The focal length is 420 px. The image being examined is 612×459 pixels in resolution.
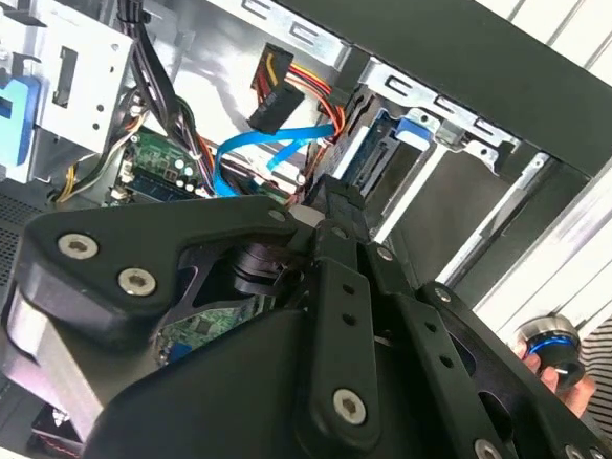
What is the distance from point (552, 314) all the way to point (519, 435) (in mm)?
440

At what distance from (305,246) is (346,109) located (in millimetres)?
191

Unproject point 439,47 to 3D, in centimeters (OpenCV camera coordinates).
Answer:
(5.5, -7.5, 17.0)

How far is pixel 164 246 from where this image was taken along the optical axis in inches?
3.22

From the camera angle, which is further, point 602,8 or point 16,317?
point 602,8

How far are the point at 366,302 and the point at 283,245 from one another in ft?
0.11

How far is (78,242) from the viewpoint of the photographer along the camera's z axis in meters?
0.07

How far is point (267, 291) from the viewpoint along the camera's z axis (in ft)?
0.36

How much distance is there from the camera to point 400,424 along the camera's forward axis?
0.07 m

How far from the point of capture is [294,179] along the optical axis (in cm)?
33.2

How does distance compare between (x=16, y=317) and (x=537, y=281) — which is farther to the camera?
(x=537, y=281)

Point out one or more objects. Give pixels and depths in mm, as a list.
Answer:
- round knob [548, 343]: 443 mm

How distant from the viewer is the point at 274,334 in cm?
7.9

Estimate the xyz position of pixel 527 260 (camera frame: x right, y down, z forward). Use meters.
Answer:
(0.230, 0.032, 0.428)

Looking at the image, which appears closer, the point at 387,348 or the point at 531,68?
the point at 387,348

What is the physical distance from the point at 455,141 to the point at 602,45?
0.739 feet

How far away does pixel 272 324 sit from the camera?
8.2 cm

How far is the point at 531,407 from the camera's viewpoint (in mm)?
90
